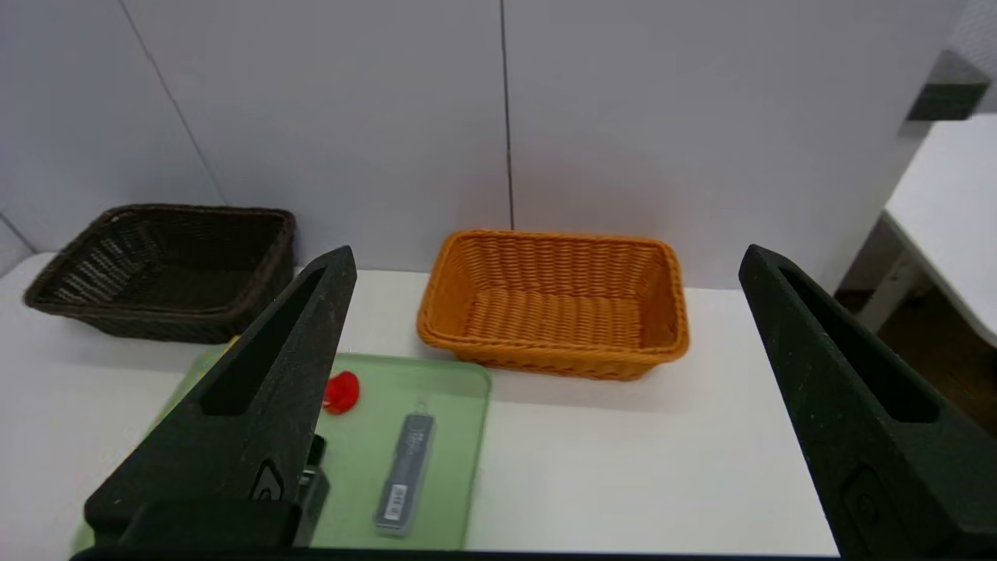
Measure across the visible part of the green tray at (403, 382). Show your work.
True size ≈ 16.2 cm
Edge pixels: (326, 449), (477, 461)
Size in the image = √((477 - 326)² + (461 - 449)²) = 151 px
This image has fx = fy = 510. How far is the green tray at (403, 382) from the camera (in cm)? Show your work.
Depth = focal length × true size / size in the image = 510 × 16.2 / 151 = 54.7 cm
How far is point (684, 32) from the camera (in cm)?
47.0
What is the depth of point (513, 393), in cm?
58.2
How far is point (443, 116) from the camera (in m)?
0.562
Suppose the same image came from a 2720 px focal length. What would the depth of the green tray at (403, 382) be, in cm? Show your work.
Depth = focal length × true size / size in the image = 2720 × 16.2 / 151 = 291.8 cm
